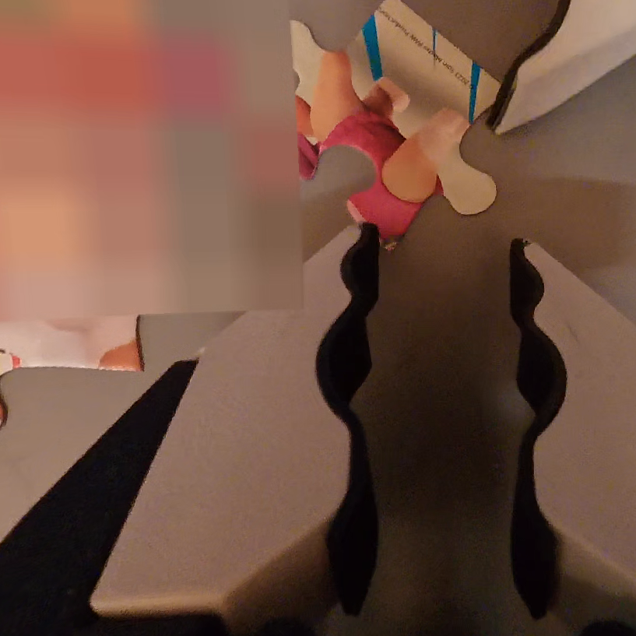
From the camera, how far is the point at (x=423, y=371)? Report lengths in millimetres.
150

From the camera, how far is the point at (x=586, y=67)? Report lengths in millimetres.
128

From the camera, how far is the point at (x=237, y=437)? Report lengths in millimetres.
87

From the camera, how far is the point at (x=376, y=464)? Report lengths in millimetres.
146

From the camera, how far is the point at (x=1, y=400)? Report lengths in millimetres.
143

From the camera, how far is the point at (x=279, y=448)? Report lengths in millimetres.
84

